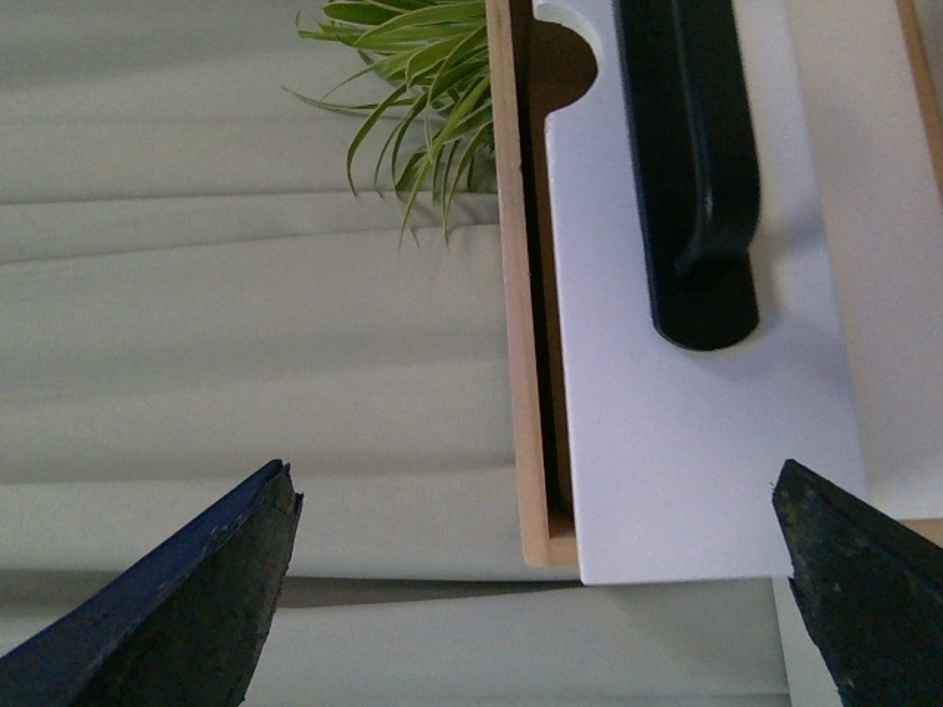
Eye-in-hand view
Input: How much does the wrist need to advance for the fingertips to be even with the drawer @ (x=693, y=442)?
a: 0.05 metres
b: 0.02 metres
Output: a
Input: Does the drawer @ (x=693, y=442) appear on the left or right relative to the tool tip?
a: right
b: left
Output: a
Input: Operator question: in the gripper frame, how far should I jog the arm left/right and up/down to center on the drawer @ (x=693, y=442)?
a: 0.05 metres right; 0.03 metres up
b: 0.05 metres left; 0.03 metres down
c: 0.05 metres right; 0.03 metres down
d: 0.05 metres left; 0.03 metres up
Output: c
